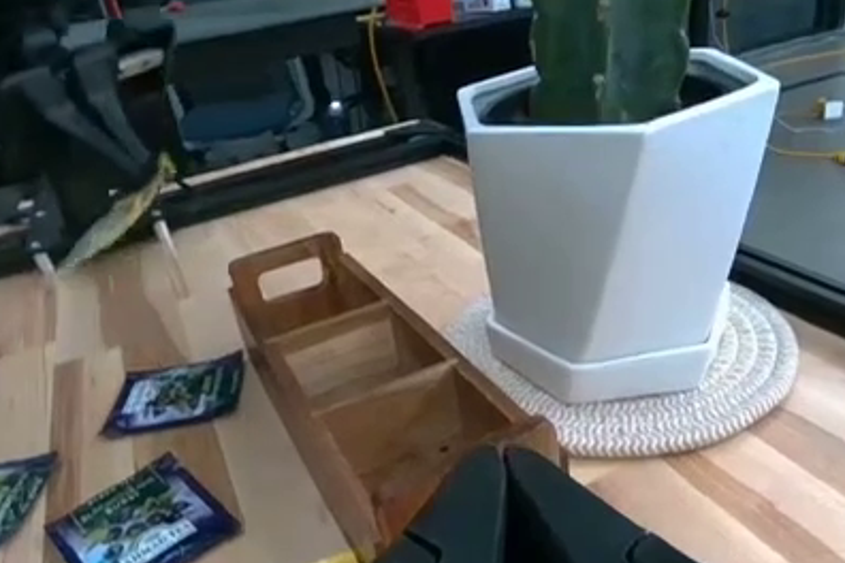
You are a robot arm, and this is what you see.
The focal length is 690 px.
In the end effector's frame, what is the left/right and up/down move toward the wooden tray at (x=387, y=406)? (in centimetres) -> left: 4; down: 7
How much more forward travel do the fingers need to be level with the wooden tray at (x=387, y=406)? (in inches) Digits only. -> 7
